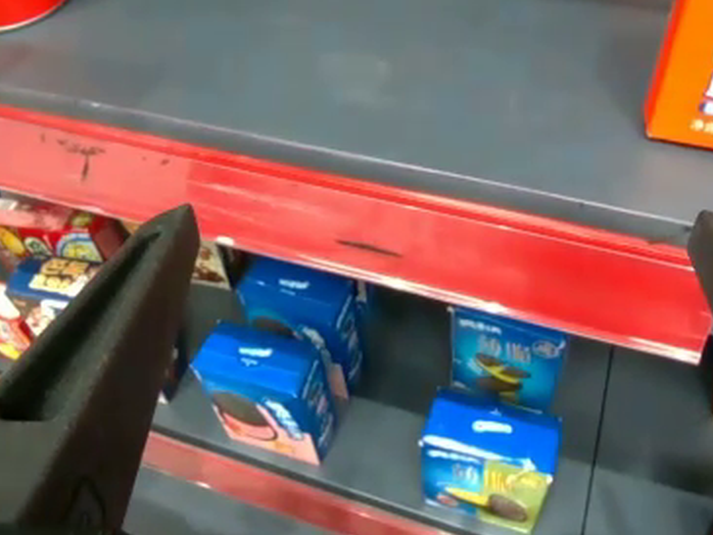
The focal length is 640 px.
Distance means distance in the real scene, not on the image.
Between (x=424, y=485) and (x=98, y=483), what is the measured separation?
481 mm

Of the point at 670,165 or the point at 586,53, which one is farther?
the point at 586,53

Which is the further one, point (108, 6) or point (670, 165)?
point (108, 6)

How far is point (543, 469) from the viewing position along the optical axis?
452 mm

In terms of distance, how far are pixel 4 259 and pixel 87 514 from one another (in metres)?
0.796

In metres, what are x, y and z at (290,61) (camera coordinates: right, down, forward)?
(-0.030, -0.094, 0.293)

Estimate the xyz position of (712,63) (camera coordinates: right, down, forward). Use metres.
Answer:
(0.118, -0.068, 0.205)

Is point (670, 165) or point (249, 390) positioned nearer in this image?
point (670, 165)

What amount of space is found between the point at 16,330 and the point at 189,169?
0.462 metres

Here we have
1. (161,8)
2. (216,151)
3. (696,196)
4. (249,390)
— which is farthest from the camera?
(249,390)

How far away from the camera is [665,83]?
21.6 centimetres

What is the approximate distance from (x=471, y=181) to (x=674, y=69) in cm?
7.9

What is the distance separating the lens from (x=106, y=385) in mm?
86

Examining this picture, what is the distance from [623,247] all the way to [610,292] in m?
0.020

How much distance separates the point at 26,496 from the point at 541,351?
1.635 feet

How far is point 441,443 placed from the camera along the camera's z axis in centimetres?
47.4

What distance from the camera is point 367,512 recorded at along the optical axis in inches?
22.66

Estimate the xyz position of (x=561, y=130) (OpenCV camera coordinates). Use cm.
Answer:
(8.0, -5.4, 24.6)

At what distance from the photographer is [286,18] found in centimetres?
31.5

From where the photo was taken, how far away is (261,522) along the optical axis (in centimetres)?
63.2

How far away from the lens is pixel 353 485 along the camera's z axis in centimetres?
58.3

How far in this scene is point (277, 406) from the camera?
0.521 m

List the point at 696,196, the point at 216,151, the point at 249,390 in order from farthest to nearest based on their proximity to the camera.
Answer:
the point at 249,390
the point at 216,151
the point at 696,196
